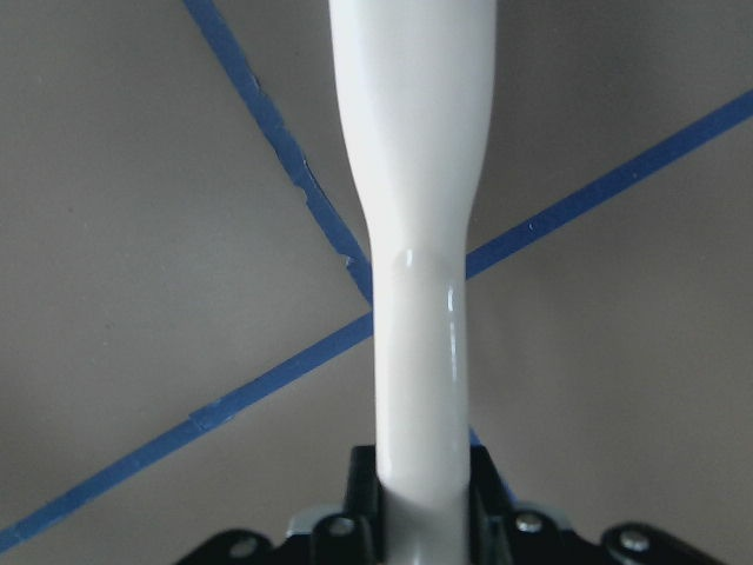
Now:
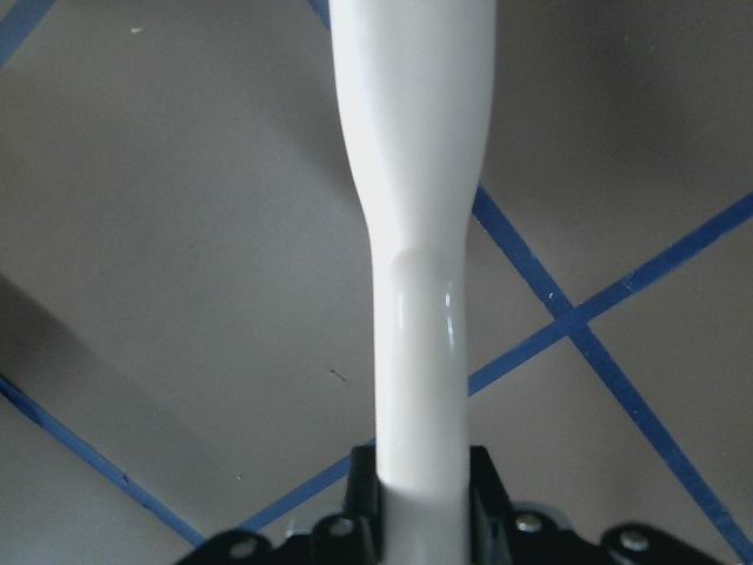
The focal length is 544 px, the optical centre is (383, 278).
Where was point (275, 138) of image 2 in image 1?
out of view
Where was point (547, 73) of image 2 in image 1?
out of view
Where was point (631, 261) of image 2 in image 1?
[6, 513]
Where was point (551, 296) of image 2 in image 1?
out of view
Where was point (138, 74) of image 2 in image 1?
out of view
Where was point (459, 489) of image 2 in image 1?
moved
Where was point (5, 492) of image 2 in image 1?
out of view
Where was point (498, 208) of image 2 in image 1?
out of view
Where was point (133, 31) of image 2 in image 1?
out of view
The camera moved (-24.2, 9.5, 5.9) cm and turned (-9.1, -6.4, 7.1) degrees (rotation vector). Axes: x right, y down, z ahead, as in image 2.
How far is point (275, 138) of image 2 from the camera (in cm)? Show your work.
Match in image 1: out of view, so can't triangulate
Depth ≈ 21.7 cm
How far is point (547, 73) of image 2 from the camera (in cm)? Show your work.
Match in image 1: out of view, so can't triangulate
Depth ≈ 20.4 cm
